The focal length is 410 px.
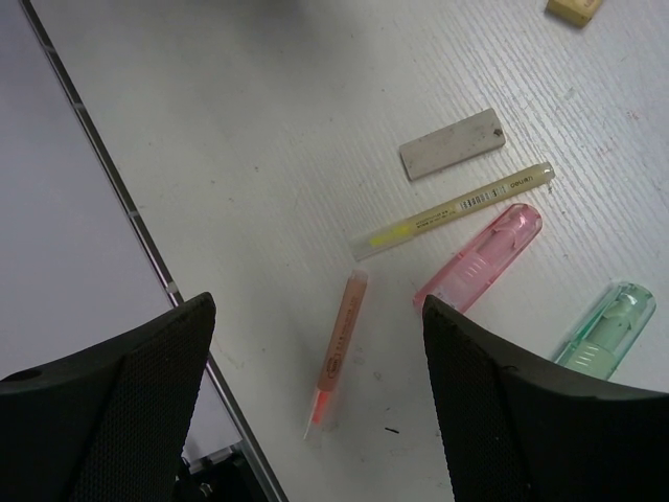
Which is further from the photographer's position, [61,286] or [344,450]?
[61,286]

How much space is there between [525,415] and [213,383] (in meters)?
0.27

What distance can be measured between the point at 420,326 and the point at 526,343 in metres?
0.06

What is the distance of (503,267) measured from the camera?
22.6cm

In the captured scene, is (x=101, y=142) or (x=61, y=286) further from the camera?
(x=61, y=286)

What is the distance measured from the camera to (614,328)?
0.688 feet

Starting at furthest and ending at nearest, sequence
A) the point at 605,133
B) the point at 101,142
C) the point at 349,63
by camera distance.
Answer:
the point at 101,142 → the point at 349,63 → the point at 605,133

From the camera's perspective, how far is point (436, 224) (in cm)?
23.4

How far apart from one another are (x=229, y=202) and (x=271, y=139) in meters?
0.05

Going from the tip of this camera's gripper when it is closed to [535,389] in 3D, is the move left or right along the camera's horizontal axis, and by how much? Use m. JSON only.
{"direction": "right", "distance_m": 0.040}

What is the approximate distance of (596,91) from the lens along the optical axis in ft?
0.69

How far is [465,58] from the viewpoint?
0.23 metres

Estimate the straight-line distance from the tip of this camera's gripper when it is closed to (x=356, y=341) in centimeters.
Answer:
12.3

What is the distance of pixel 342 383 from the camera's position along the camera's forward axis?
27.1cm

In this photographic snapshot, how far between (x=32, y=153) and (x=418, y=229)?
31.8cm

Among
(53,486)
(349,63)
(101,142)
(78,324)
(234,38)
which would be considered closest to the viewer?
(53,486)

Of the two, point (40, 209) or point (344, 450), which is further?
point (40, 209)

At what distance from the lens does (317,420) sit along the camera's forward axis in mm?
275

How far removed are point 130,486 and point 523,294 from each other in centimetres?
21.0

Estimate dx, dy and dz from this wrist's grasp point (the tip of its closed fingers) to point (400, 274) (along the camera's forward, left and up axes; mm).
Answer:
(102, -47, 6)

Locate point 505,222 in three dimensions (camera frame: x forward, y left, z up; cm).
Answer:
(22.3, -9.3, 1.9)

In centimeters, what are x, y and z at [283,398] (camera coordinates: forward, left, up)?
(28.6, 3.6, -9.9)

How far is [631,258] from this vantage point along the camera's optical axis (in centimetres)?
21.3

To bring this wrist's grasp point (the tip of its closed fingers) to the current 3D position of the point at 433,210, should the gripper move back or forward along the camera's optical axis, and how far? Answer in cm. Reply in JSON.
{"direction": "forward", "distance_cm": 8.3}

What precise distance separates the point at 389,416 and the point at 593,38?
0.24 m

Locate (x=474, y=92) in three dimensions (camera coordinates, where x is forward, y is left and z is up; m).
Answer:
(0.228, -0.078, 0.092)

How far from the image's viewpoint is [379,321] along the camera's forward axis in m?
0.26
